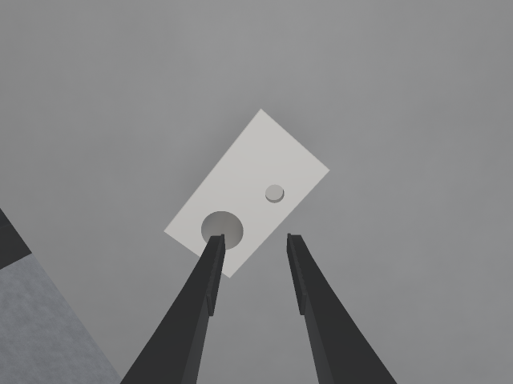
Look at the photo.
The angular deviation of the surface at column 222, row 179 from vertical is 90°.
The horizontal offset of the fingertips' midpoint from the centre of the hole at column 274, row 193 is 2.4 centimeters.
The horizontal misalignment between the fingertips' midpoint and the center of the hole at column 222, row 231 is 2.1 centimeters.
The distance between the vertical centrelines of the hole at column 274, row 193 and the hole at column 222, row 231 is 4.0 centimeters.
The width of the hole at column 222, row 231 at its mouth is 2.7 centimeters.
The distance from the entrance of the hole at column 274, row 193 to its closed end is 0.6 centimeters.
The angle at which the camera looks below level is 76°.
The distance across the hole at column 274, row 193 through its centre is 1.1 centimeters.
